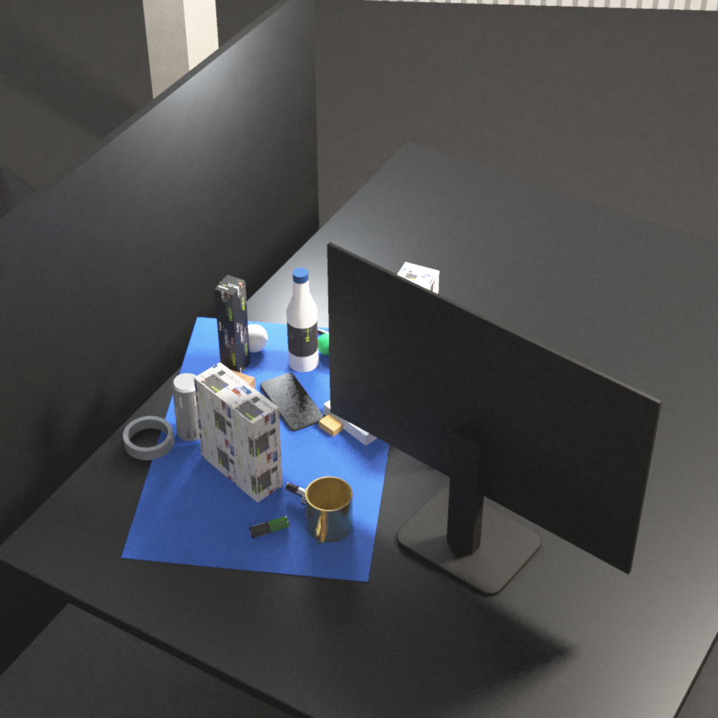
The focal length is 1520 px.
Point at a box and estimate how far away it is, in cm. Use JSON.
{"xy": [232, 324], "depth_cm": 292.8}
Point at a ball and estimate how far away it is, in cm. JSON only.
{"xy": [257, 338], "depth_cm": 303.9}
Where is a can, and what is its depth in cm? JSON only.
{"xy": [185, 407], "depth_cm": 282.4}
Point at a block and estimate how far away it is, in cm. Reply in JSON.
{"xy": [331, 425], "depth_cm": 289.7}
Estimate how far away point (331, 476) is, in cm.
270.5
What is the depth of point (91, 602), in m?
2.60
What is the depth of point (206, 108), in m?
3.31
